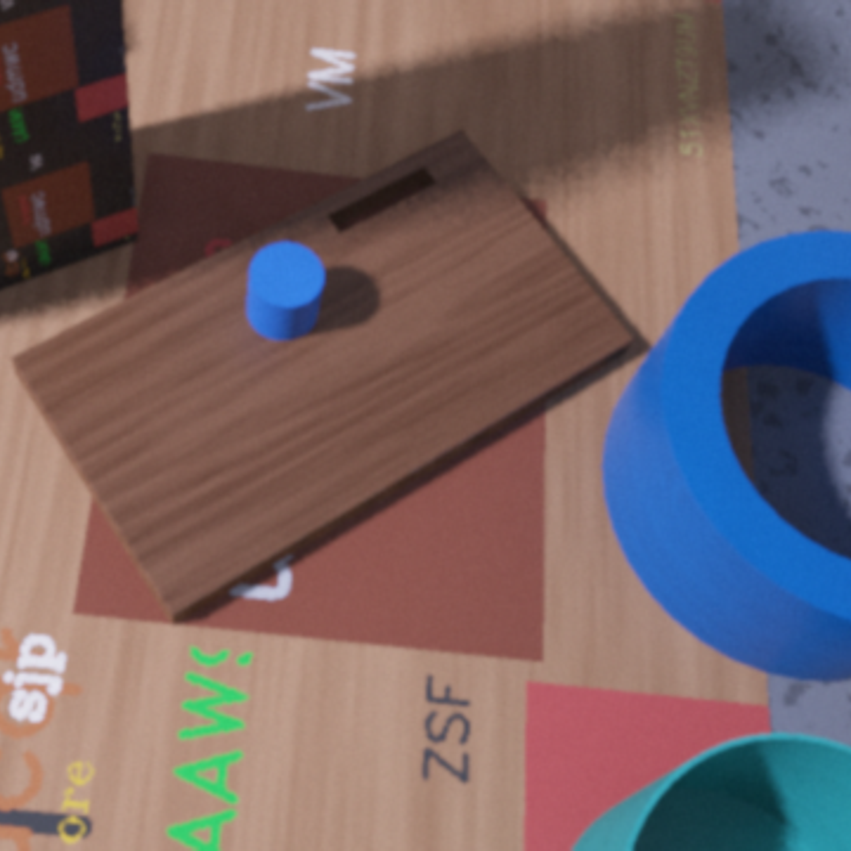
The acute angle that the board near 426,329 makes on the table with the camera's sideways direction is 35°.
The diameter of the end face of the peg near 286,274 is 1.9 cm.
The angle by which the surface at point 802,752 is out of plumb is 2°.
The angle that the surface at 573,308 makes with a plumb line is 90°.
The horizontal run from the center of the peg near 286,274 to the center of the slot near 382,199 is 4.6 cm.
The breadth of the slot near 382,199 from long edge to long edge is 0.7 cm.
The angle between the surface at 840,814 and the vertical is 2°.
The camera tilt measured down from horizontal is 64°.
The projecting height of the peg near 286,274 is 1.8 cm.
